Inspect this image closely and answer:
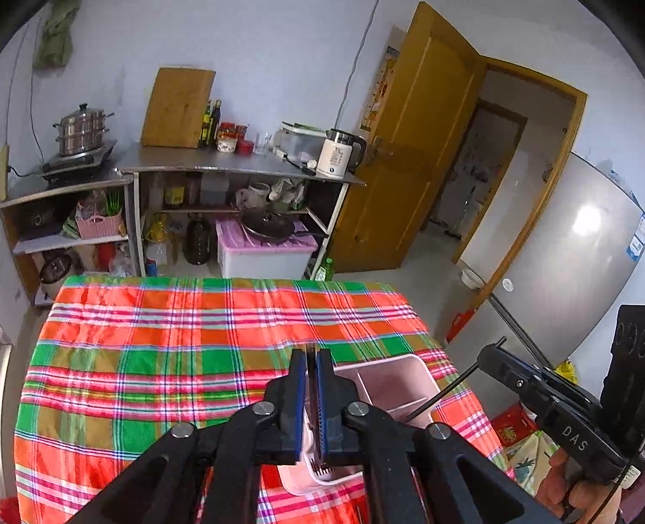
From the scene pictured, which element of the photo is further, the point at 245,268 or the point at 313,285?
the point at 245,268

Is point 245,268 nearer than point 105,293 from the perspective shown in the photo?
No

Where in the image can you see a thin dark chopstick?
[312,400]

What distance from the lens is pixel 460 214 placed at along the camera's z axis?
12.020ft

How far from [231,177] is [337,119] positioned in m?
0.78

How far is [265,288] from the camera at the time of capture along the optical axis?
0.49 metres

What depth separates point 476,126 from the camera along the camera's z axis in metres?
2.71

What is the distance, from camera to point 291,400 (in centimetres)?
8.0

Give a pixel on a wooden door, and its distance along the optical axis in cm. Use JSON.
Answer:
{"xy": [410, 152], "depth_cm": 150.0}

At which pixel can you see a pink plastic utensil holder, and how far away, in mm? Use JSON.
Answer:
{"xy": [395, 381], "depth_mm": 268}

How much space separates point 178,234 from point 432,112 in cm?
173.7

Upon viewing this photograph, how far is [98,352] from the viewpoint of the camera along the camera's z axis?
254 millimetres

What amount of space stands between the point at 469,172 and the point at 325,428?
13.412 feet

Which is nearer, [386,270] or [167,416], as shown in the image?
[167,416]

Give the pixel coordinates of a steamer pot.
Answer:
(80, 129)

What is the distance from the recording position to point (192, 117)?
3.534ft

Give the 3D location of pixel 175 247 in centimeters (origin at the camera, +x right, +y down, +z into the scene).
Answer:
(-87.5, -10.2, 140.0)

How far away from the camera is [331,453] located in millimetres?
62

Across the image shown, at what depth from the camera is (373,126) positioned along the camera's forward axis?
4.322 feet

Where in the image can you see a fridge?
[573, 255]

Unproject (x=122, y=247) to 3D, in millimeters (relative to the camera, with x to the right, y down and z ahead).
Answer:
(-978, -101, 1017)

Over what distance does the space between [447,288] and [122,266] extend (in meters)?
2.55

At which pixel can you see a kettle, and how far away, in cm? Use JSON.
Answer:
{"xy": [338, 154], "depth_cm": 119.6}
